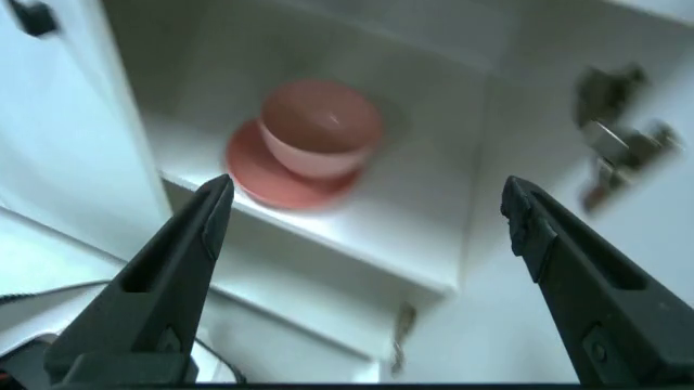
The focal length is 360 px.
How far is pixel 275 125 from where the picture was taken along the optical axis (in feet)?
1.288

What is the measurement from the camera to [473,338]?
12.34 inches

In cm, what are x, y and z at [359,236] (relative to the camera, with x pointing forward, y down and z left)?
(38.1, 4.2, -1.2)

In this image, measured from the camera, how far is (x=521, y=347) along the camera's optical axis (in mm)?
245

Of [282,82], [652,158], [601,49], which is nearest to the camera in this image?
[652,158]

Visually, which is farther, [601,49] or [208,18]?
[208,18]

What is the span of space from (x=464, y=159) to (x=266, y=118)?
0.258m

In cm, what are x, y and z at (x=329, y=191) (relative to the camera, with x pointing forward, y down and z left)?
(39.0, -0.7, 2.1)

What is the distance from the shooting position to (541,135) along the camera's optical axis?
31.8cm

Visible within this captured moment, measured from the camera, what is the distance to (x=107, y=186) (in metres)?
0.417

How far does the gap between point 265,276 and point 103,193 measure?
286 millimetres

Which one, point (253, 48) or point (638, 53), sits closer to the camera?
point (638, 53)

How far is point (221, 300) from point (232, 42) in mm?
478

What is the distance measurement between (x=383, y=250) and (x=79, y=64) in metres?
0.314

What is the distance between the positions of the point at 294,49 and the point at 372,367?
58.3cm

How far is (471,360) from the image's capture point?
306 millimetres

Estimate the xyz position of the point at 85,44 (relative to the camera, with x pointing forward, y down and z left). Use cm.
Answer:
(26.0, -11.6, 19.9)

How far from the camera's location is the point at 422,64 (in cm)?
56.6

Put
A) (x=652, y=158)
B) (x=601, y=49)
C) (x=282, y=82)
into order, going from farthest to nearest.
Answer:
1. (x=282, y=82)
2. (x=601, y=49)
3. (x=652, y=158)

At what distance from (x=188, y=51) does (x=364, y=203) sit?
353mm

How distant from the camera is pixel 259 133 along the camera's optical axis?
420mm

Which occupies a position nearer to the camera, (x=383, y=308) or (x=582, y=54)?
(x=582, y=54)

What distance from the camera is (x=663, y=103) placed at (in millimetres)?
188
